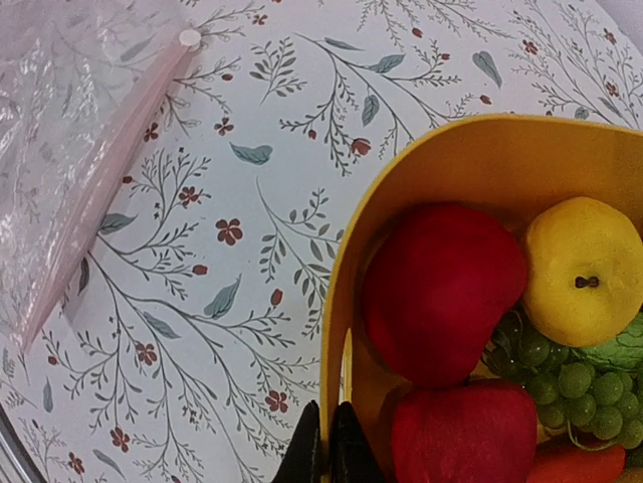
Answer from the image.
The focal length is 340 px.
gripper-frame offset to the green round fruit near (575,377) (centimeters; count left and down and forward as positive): [-12.9, 3.5, 2.8]
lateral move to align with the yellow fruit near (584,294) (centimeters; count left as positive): -11.7
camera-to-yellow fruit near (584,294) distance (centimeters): 12.3
